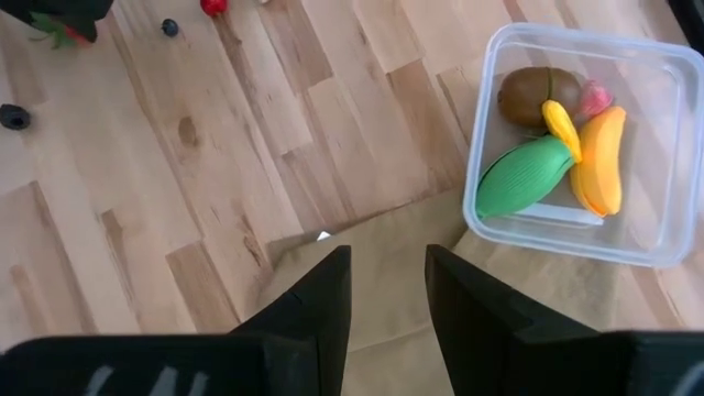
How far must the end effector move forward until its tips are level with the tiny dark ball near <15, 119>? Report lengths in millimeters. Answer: 252 millimeters
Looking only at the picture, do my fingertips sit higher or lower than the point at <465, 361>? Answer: higher
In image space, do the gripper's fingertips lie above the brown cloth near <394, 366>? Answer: yes
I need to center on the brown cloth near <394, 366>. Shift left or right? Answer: right
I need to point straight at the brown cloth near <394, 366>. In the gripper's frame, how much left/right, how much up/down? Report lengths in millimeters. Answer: 22 millimeters right and 209 millimeters down
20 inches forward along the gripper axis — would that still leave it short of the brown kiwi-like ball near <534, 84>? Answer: no
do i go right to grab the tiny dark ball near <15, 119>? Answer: no
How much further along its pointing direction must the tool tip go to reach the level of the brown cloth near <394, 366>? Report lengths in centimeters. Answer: 16.1 centimeters
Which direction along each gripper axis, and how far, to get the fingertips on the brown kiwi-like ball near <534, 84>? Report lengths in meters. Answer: 0.132 meters right, 0.041 meters up and 0.211 meters forward
